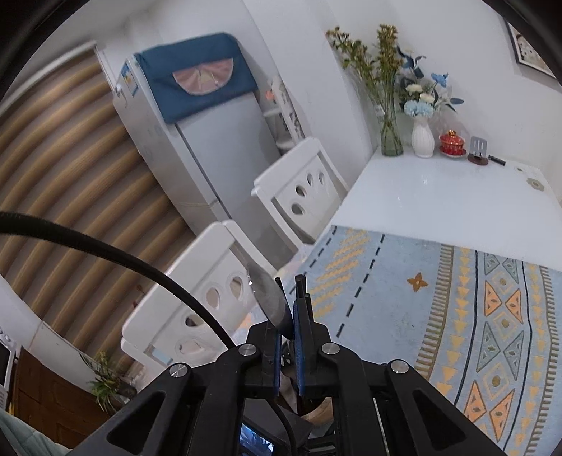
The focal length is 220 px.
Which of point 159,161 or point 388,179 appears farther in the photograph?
point 159,161

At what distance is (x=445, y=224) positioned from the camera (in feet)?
1.32

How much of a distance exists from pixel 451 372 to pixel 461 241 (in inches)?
10.90

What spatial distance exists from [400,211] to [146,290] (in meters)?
1.44

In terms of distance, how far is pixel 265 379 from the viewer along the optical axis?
0.207ft

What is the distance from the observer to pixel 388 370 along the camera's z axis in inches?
2.22

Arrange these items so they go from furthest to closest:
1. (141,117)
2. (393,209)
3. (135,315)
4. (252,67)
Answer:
(252,67), (141,117), (393,209), (135,315)

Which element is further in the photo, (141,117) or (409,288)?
(141,117)

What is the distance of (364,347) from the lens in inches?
10.94

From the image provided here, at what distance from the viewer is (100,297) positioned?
96.5 centimetres

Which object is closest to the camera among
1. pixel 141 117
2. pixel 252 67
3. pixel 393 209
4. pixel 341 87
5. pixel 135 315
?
pixel 135 315

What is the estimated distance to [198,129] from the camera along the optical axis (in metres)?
0.79

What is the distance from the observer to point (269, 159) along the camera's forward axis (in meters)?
1.09

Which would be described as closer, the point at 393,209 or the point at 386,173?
the point at 393,209

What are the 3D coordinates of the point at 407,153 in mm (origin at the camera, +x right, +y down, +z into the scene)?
(479, -299, 716)

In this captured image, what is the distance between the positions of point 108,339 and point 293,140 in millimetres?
1594

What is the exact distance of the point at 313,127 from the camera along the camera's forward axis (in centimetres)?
77.6

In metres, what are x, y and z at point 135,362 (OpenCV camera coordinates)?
(-1.056, 0.926, 1.109)

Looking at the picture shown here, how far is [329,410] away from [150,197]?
55.88 inches

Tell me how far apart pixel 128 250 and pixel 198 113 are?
91.9cm

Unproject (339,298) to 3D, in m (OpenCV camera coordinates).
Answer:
(0.104, 0.122, 0.366)

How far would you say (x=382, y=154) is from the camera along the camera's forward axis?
0.76 metres

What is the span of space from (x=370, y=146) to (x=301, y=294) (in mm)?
794
